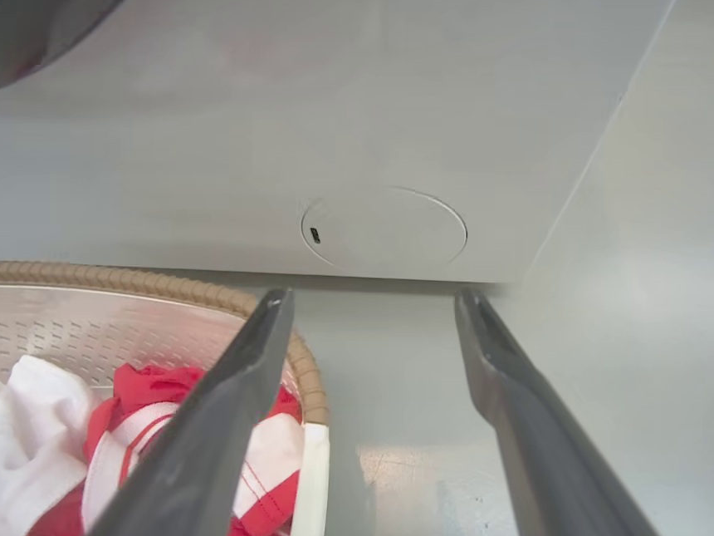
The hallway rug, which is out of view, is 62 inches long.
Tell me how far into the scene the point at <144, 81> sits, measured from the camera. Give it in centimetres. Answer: 21.3 cm
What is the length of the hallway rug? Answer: The hallway rug is 62 inches long.
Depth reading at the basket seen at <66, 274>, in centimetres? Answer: 25.6 cm
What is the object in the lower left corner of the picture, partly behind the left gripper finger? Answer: It is a laundry basket with red and white fabric inside.
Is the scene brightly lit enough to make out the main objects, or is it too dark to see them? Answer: The scene is lit well enough to make out the main objects.
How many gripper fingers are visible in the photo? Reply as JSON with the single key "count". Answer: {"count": 2}
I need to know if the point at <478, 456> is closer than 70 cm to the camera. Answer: yep
